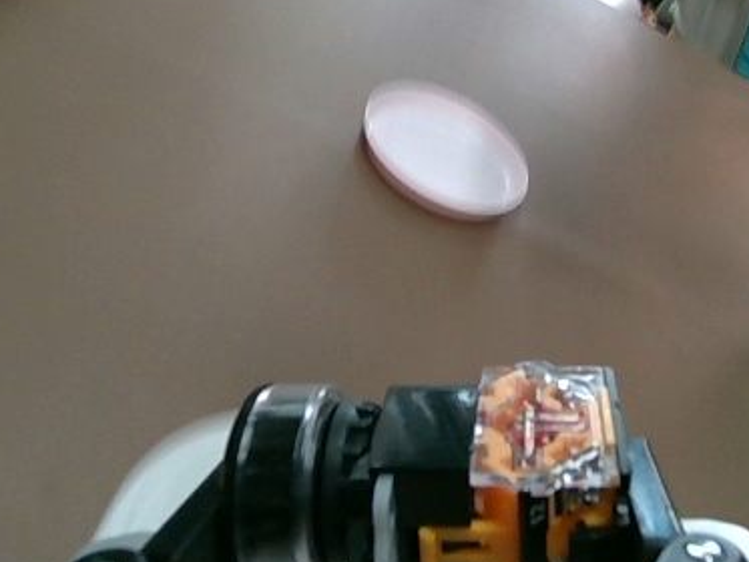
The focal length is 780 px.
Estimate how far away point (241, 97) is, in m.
0.755
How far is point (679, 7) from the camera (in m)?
2.208
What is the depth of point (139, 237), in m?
0.573
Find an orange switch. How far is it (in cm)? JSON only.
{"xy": [539, 488], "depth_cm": 11.7}
